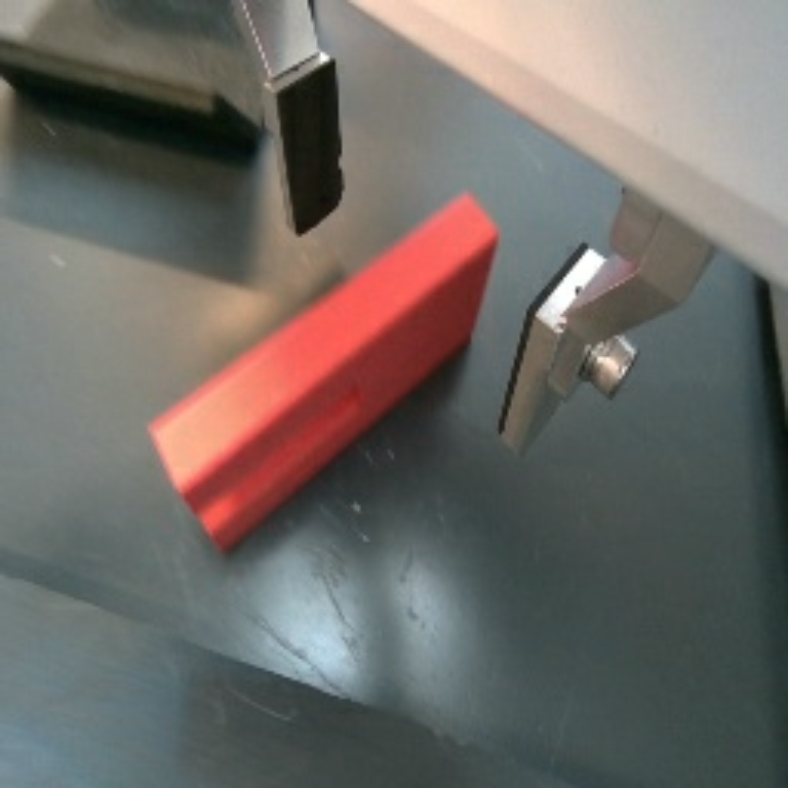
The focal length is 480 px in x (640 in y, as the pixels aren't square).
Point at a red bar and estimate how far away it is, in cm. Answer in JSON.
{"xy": [244, 441], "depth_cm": 11.4}
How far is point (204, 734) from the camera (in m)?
0.106
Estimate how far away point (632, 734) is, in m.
0.129
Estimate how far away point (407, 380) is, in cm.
15.6
